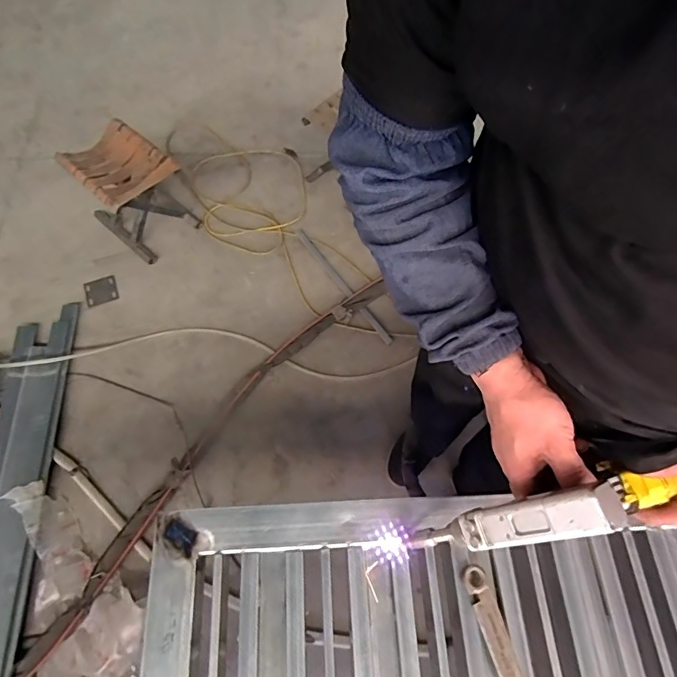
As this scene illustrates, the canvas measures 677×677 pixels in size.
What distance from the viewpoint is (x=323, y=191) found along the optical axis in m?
1.753

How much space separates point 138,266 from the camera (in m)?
1.560

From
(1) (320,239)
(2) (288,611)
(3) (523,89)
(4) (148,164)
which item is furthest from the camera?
(1) (320,239)

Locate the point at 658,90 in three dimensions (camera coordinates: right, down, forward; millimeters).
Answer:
(120, -93, 167)

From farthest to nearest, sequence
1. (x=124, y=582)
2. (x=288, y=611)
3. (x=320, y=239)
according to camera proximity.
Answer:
(x=320, y=239)
(x=124, y=582)
(x=288, y=611)

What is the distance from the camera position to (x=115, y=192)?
135.7 cm

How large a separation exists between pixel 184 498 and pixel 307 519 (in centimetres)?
85.7

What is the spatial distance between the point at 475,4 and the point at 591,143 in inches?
3.02

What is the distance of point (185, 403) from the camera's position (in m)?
1.365

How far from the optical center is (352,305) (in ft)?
4.885

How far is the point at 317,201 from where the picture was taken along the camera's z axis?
1.729 meters

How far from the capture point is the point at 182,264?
156.8cm

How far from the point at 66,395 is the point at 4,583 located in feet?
1.661

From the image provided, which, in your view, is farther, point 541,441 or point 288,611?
point 288,611

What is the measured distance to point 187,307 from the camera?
1505mm

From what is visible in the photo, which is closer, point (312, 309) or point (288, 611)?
point (288, 611)

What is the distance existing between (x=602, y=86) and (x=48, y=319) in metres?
1.732

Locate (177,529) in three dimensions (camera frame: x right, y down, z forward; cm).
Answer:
(-18.6, 22.1, 51.5)

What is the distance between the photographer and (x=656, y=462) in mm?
371

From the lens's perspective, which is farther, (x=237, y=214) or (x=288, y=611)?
(x=237, y=214)

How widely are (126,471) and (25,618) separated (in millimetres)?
413

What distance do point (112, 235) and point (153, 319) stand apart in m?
0.384

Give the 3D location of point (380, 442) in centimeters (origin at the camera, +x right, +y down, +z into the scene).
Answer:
(12.5, 31.3, 133.7)
